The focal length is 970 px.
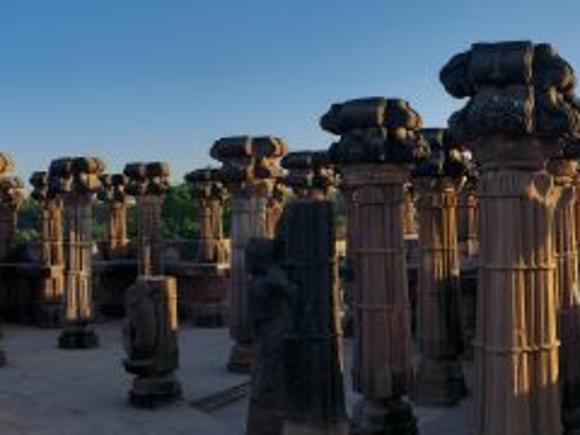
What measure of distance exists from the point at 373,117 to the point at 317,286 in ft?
7.88

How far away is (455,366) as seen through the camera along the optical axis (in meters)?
12.7

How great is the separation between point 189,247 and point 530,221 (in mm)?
19774

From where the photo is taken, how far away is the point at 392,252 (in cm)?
977

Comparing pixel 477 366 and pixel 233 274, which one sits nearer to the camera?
pixel 477 366

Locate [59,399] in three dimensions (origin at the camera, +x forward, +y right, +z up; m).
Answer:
(13.31, -3.17, -2.50)

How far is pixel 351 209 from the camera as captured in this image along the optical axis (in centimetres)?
979

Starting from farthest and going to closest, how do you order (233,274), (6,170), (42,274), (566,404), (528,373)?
(42,274) → (6,170) → (233,274) → (566,404) → (528,373)

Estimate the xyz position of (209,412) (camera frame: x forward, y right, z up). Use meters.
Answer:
(12.87, -1.07, -2.58)

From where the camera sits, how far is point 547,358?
7034 mm

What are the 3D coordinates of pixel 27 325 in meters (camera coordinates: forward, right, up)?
(22.43, -6.07, -2.49)

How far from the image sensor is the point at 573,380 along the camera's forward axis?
32.4 feet

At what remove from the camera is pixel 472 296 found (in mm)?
15052

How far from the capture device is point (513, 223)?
687cm

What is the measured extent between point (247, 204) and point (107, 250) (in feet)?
40.9

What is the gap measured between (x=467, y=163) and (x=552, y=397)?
20.0 ft

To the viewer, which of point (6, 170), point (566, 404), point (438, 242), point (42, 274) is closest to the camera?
point (566, 404)

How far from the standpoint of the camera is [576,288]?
10.4 metres

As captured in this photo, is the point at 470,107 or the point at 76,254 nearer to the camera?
the point at 470,107

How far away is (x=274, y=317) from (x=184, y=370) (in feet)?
27.5

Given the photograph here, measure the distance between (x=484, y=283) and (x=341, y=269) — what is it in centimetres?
1225

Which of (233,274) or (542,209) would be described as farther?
(233,274)

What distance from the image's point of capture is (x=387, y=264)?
32.2 ft
